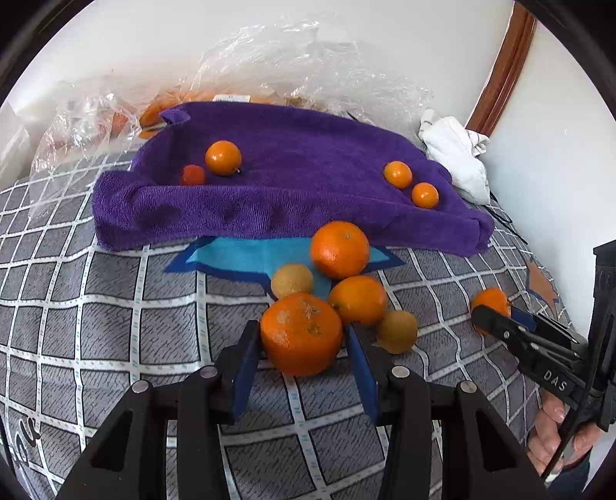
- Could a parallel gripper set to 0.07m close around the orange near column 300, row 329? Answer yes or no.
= Yes
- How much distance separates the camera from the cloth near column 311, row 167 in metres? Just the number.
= 0.232
